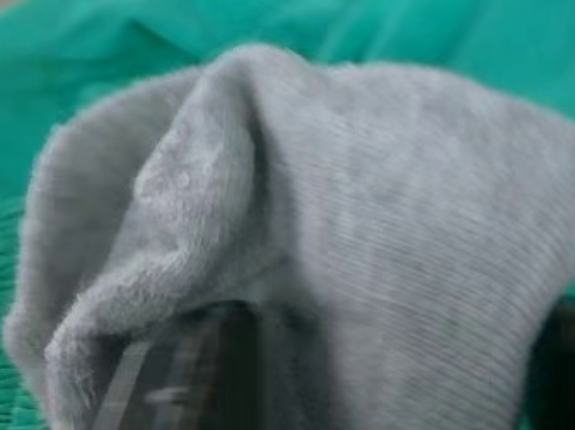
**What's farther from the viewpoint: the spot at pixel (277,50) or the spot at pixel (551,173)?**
The spot at pixel (277,50).

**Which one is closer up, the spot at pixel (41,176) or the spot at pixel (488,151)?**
The spot at pixel (488,151).

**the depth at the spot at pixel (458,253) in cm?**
8 centimetres.

